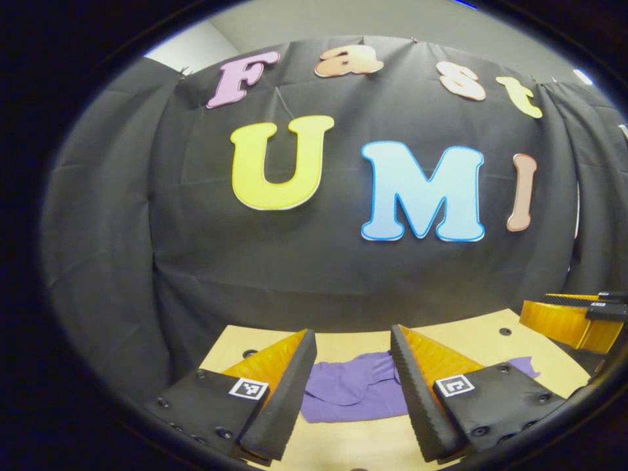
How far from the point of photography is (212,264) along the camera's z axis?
0.71 m

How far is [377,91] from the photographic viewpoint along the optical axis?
516 mm

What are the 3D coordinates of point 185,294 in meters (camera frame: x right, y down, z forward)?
(-0.577, 0.279, 0.759)

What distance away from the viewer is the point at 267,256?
668 millimetres

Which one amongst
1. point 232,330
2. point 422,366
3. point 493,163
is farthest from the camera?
point 232,330

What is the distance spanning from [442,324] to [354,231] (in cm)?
52.0

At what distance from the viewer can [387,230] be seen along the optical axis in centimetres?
58.1

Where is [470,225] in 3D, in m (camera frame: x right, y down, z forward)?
(0.476, -0.040, 0.514)

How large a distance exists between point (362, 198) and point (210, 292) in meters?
0.69

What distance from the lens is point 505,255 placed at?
520 mm

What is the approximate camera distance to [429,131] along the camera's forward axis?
1.684 ft

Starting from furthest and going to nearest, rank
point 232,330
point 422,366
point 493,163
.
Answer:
point 232,330 → point 493,163 → point 422,366

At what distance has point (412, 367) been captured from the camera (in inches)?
2.79

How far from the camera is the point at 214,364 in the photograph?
0.48 metres

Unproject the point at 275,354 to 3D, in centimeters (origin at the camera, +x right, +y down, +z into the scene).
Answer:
(-2.4, 7.3, 9.8)

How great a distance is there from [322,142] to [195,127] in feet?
1.76

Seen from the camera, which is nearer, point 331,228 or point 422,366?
point 422,366

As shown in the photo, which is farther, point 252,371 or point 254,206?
point 254,206

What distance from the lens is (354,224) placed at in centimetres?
60.7

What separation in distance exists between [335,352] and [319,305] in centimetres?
18.4

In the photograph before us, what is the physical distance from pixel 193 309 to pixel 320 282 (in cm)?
61.4

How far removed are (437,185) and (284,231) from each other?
0.50 metres
